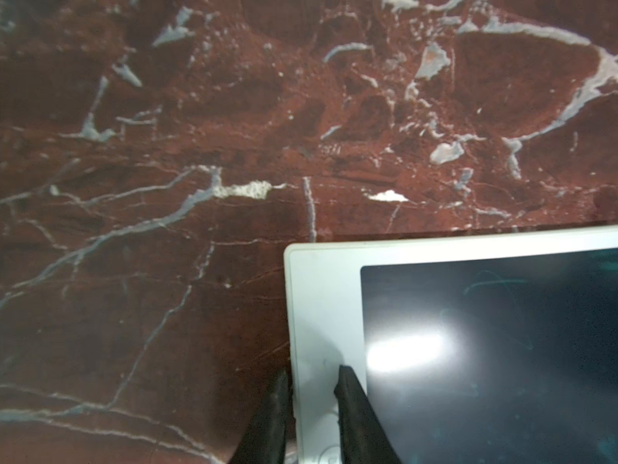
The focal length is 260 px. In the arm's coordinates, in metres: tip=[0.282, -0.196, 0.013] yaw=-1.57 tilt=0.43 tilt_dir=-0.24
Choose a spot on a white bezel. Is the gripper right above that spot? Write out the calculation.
White bezel: at (326, 321)
Going straight down, the gripper lands at: (311, 376)
Offset right in the image ≈ 0.005 m
Offset up in the image ≈ 0.020 m
Image right, in the arm's axes = (cos(yaw), sin(yaw)) = (cos(-1.57), sin(-1.57)) = (0.001, -1.000)
Image up, in the arm's axes = (-sin(yaw), cos(yaw)) = (1.000, 0.001)
Move = offset right · image right + offset up · image up = 0.005 · (0.001, -1.000) + 0.020 · (1.000, 0.001) = (0.020, -0.005) m
New position = tip + move = (0.282, -0.196) + (0.020, -0.005) = (0.302, -0.201) m
Distance to move = √(0.020² + (-0.005)²) = 0.021 m
Lined up (within 0.02 m)? 0.021 ≥ 0.02, so no
